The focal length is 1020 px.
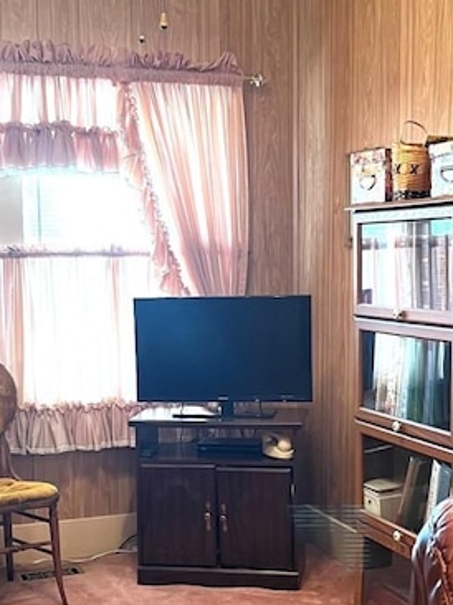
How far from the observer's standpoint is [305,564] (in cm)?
469

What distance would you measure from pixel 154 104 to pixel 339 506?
2083 mm

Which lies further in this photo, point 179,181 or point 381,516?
point 179,181

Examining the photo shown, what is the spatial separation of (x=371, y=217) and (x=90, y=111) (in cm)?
158

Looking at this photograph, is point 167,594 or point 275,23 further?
point 275,23

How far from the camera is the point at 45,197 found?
4723 millimetres

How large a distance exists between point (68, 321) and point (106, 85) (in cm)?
110

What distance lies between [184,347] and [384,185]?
1.35m

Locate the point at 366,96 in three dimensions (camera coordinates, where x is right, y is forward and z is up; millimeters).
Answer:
(609, 4518, 890)

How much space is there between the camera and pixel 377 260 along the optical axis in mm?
3807

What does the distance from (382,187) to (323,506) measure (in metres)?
1.89

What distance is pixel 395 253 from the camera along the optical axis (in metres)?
3.68

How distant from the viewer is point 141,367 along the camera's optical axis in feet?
15.2

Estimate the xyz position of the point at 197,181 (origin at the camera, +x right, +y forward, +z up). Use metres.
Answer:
(-0.14, 4.90, 0.57)

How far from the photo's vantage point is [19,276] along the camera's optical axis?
4661 mm

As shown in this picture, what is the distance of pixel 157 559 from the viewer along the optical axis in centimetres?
444

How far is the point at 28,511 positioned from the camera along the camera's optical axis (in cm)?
432

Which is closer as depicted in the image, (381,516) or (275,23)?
(381,516)

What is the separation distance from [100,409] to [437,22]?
226 centimetres

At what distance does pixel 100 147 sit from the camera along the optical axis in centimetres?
475

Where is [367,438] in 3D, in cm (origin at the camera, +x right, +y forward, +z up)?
(55, 394, -53)
